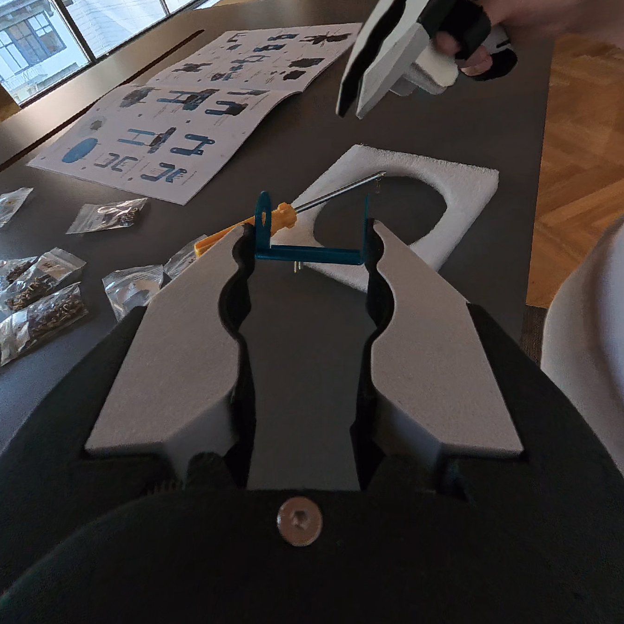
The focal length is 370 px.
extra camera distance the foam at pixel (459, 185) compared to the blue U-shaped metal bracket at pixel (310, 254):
10.2cm
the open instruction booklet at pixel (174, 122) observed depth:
40.0cm
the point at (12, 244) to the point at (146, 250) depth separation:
4.6cm
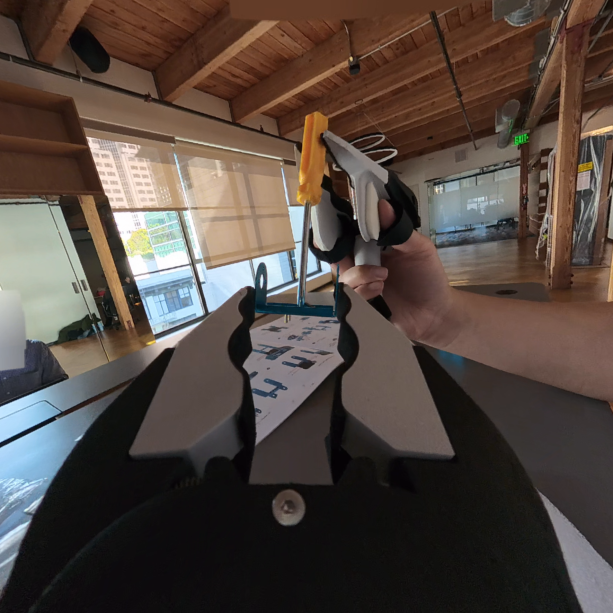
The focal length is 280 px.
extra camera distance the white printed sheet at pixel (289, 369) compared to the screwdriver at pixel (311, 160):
20.5cm
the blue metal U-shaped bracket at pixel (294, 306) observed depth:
14.6cm
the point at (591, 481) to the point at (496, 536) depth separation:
13.7cm
